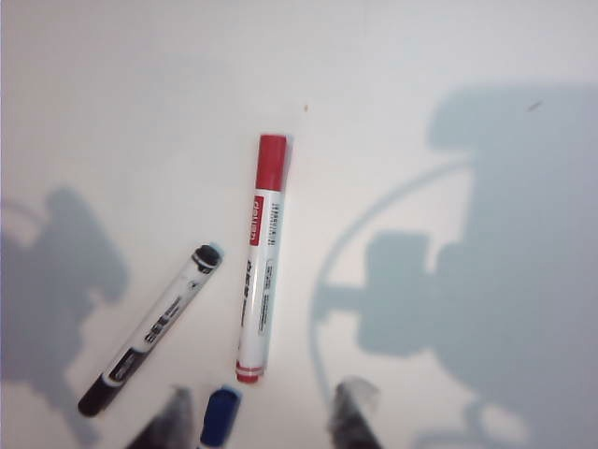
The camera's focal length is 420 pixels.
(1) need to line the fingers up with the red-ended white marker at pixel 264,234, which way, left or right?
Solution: left
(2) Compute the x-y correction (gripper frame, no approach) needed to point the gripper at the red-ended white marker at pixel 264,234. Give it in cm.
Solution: left: 1.7, then down: 5.0
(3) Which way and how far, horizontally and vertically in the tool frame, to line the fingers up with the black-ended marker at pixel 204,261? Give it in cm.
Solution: left: 5.4, then down: 7.0
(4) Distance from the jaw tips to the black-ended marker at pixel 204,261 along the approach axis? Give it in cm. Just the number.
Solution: 14.1
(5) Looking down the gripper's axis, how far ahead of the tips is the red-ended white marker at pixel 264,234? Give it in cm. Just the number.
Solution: 14.1
